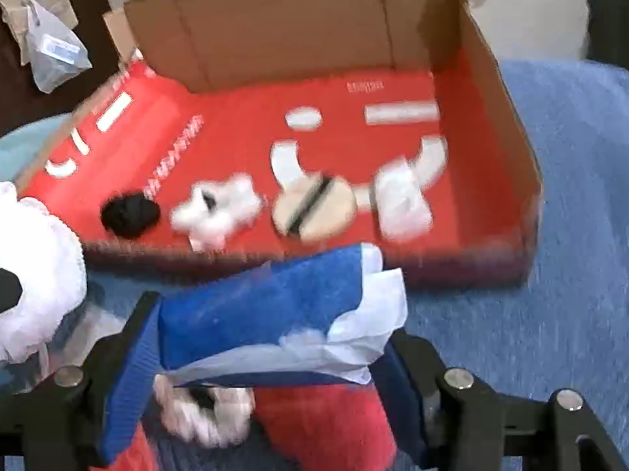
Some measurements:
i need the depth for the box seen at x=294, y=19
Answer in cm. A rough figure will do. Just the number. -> 36
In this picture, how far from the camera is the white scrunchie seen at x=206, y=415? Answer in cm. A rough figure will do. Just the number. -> 15
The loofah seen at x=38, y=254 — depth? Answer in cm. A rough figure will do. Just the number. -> 17
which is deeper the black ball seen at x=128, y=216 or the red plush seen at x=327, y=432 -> black ball
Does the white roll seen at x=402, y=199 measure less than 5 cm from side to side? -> Yes
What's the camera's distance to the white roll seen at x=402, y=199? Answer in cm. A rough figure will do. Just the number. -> 22
